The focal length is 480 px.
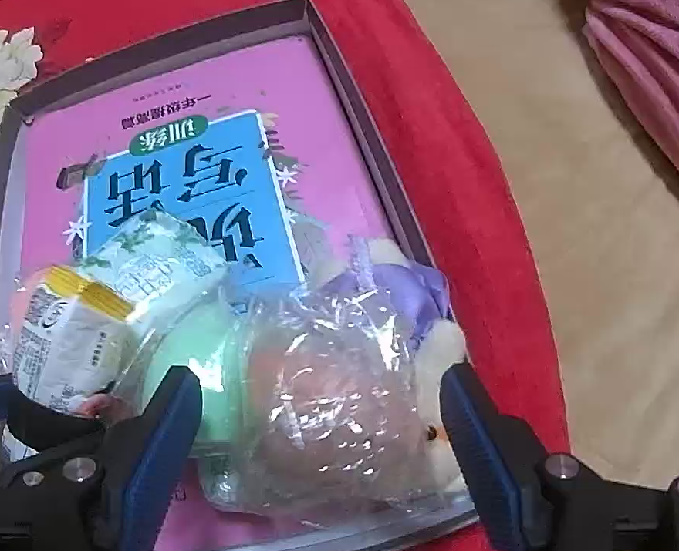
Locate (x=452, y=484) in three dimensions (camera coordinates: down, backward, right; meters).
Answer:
(0.073, -0.151, 0.040)

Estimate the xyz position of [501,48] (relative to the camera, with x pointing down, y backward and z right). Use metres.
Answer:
(-0.160, -0.294, 0.117)

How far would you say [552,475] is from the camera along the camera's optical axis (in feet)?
0.25

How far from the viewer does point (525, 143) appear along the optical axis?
256mm

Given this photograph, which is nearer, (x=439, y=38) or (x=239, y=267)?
(x=239, y=267)

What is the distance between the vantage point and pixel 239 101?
0.885 ft

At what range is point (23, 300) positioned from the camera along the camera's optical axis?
15.2 cm

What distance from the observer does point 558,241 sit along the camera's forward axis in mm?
230

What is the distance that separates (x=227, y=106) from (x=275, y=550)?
9.49 inches

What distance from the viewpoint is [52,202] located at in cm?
25.2

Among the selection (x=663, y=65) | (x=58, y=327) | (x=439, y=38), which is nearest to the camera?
(x=58, y=327)

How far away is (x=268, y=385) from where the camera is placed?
0.14 m

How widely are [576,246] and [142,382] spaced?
8.44 inches

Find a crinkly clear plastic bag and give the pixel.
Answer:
[337,398]

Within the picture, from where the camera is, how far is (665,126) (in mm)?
226

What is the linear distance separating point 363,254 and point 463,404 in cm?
7.9

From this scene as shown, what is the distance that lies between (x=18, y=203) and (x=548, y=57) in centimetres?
37.4

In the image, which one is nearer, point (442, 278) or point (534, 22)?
point (442, 278)
